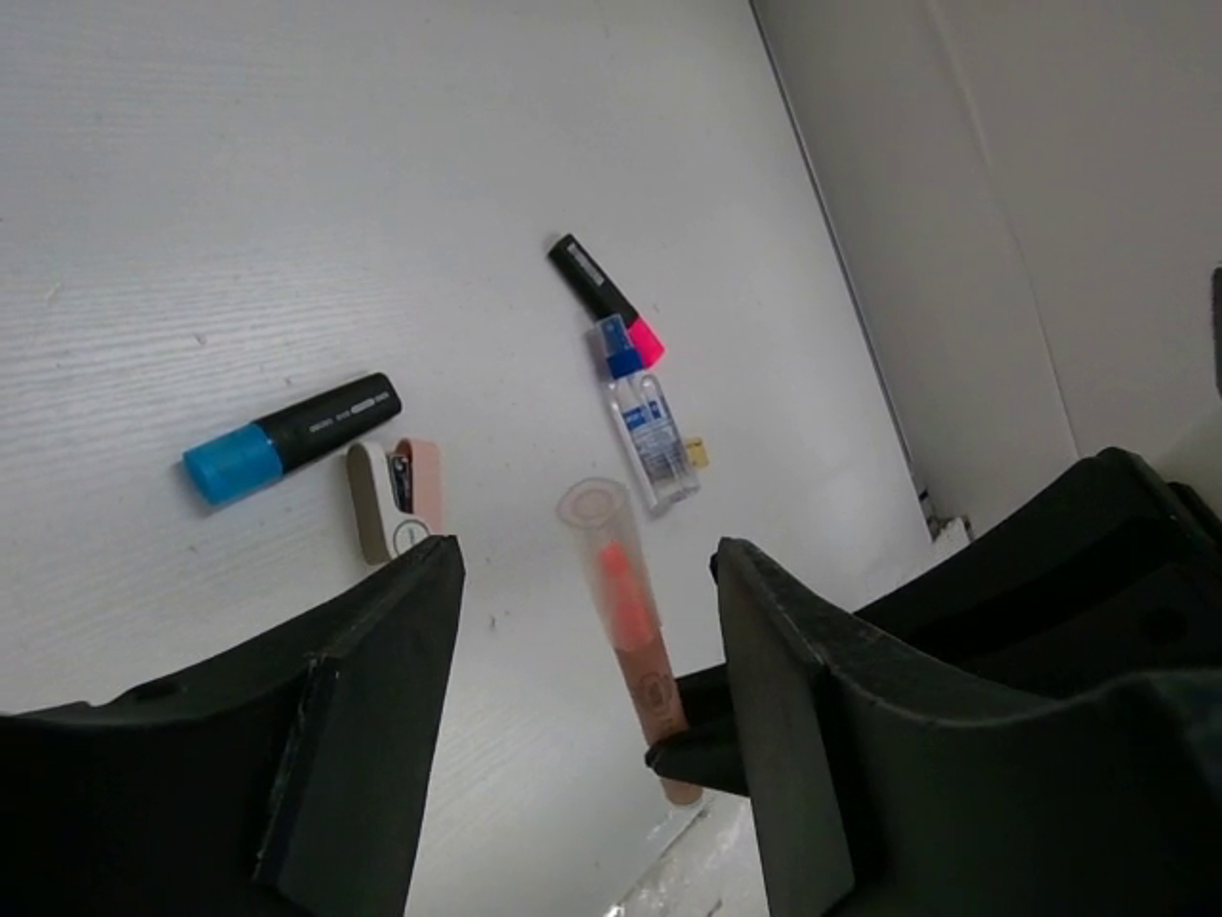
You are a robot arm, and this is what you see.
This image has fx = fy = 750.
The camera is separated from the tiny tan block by 22 in.
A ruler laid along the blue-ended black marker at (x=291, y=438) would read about 4 in.
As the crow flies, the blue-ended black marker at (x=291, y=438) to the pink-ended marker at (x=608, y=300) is 9 in.
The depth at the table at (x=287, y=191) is 15 in.
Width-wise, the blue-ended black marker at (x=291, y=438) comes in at 1 in.
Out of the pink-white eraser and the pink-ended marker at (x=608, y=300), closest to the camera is the pink-white eraser.
